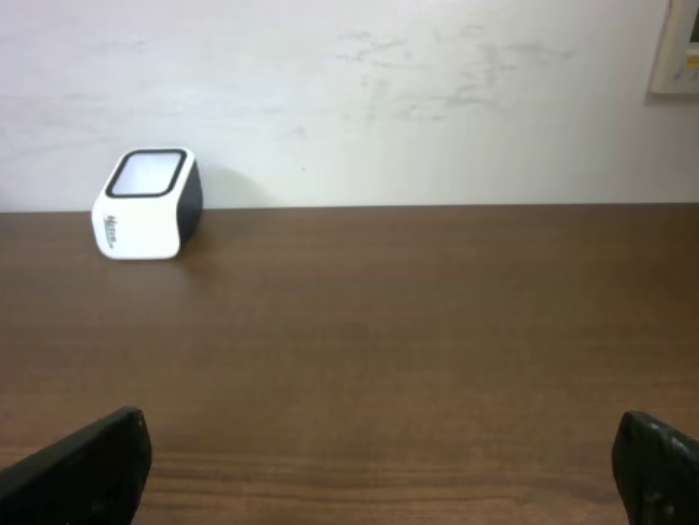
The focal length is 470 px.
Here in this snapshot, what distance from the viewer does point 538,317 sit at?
403 mm

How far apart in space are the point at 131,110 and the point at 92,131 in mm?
62

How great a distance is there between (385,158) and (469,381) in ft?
1.126

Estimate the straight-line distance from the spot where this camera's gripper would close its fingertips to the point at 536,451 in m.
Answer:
0.233

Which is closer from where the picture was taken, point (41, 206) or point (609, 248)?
point (609, 248)

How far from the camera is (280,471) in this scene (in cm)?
28.4

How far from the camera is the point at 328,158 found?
0.605 meters

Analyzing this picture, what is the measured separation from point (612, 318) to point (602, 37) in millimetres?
334

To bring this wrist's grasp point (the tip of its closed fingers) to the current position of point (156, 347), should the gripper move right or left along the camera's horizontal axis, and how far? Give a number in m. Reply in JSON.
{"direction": "left", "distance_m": 0.162}

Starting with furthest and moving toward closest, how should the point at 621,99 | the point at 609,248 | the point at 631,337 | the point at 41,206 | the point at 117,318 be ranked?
the point at 41,206, the point at 621,99, the point at 609,248, the point at 117,318, the point at 631,337

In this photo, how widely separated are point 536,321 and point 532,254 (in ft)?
0.404

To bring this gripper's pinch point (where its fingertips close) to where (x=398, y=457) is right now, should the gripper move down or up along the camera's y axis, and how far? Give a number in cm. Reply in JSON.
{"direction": "down", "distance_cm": 8.4}

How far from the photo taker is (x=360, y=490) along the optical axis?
0.884 ft

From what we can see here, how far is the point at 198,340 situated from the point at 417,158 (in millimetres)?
351

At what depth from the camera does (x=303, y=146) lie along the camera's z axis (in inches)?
23.61

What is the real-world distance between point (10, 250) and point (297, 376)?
0.420 m

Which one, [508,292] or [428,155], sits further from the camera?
[428,155]

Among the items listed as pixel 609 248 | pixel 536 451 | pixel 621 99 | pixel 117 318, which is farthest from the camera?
pixel 621 99

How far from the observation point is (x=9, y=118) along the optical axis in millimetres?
605

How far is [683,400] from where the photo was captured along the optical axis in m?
0.311

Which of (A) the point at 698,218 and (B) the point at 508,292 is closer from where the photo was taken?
(B) the point at 508,292

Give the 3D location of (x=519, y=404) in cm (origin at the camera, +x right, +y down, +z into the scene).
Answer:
(11.7, 9.8, 31.7)

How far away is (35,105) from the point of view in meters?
0.595

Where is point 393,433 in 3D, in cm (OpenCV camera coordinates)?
(2.9, 11.0, 30.3)

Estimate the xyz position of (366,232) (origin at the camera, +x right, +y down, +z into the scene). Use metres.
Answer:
(0.021, -0.035, 0.564)

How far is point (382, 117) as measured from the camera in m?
0.576

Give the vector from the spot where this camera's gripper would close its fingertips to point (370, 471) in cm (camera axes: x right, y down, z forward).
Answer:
(0.7, 8.9, 18.5)
